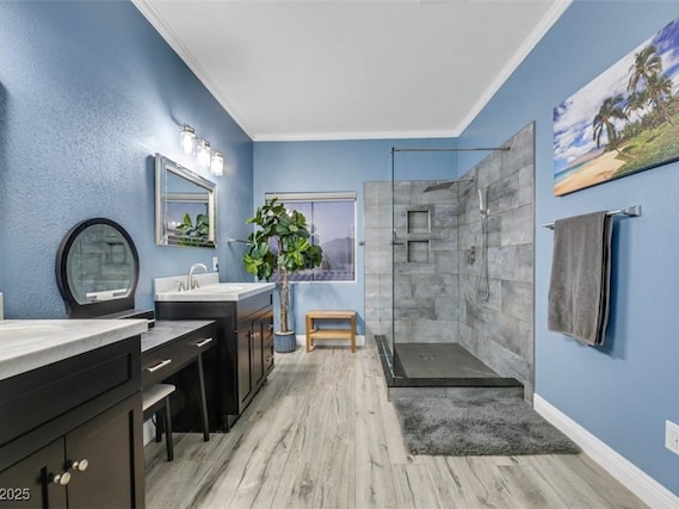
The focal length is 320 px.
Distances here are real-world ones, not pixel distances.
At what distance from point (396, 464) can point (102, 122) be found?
2436 millimetres

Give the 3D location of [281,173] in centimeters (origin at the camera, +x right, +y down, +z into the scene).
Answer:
(-77, -108, 424)

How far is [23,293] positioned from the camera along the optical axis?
1312mm

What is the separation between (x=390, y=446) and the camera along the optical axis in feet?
6.35

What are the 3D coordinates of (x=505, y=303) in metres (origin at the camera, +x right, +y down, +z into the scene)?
(1.45, 0.43, 2.76)

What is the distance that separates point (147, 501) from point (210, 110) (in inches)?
116

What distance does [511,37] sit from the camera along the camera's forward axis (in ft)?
7.59

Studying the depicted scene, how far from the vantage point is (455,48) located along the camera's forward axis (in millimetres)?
2439

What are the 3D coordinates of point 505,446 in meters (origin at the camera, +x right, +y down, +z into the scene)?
(0.97, 1.13, 1.85)

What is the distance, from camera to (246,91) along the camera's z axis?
3.09m

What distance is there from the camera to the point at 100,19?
1.70 m

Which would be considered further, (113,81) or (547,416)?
(547,416)

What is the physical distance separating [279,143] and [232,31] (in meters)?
1.97

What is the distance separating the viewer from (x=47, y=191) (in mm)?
1410

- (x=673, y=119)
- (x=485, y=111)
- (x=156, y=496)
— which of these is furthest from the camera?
(x=485, y=111)

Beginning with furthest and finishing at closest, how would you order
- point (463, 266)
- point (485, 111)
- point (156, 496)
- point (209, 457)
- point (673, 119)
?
point (463, 266)
point (485, 111)
point (209, 457)
point (156, 496)
point (673, 119)

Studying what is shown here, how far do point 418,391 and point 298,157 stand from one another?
3144 millimetres

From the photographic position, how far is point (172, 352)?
1665 mm

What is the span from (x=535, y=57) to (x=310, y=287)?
3265mm

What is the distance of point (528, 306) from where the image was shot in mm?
2395

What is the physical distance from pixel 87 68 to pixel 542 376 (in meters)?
3.29

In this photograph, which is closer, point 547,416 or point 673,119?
point 673,119

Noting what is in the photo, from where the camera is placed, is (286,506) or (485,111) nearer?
(286,506)
